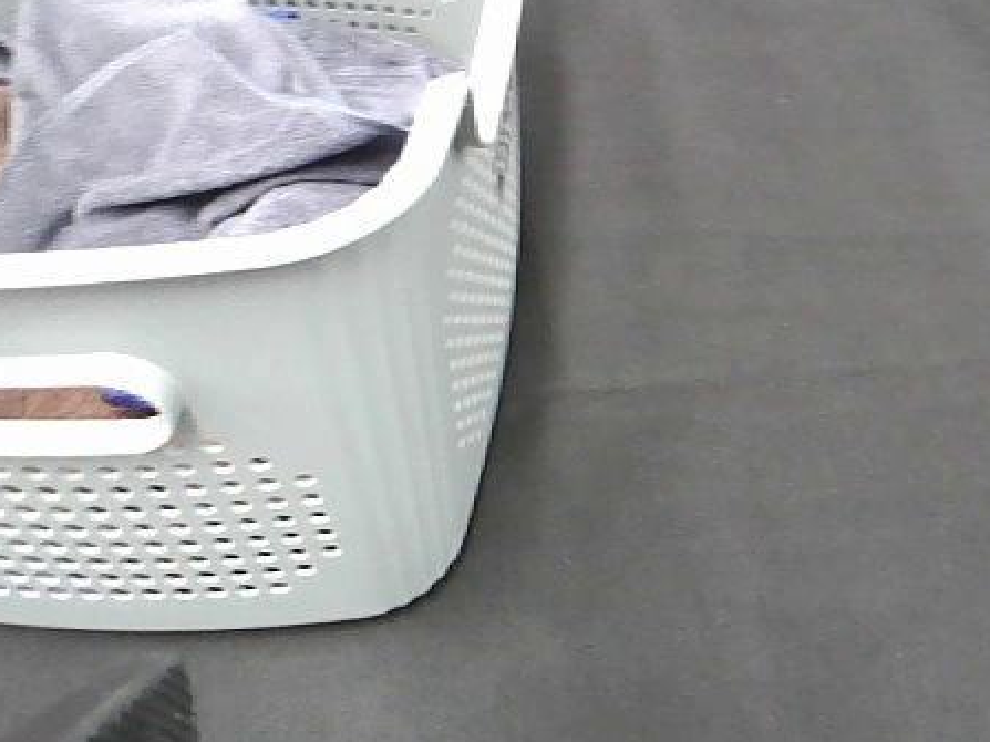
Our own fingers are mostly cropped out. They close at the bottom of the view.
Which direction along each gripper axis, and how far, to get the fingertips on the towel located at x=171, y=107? Left by 6.8 in, up by 1.5 in and forward by 14.1 in.
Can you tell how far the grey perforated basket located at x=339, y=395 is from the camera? 11.6 in.
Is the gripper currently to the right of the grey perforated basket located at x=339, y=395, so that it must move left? Yes.
